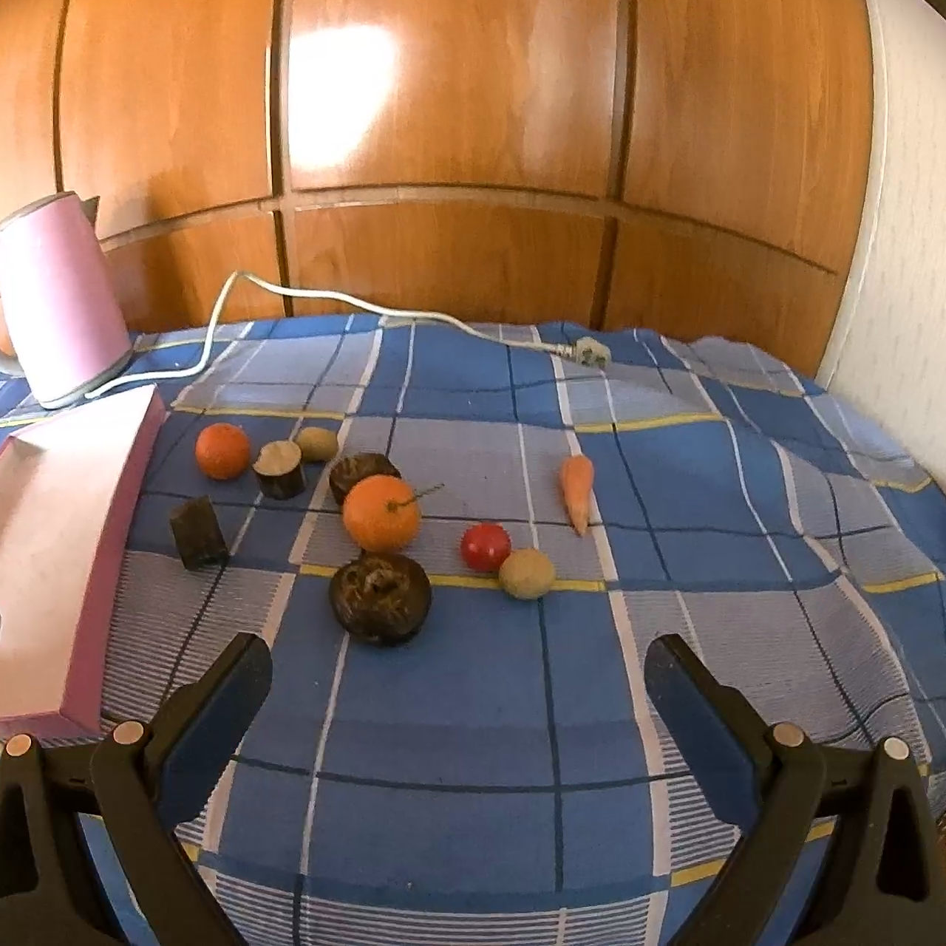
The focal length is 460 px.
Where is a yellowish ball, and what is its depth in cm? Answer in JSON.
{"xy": [527, 573], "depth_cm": 21.5}
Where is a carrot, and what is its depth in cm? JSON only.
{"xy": [576, 488], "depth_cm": 27.5}
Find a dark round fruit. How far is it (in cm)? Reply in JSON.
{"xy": [380, 597], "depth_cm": 19.5}
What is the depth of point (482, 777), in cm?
15.2
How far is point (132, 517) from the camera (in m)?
0.247
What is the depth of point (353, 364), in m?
0.414
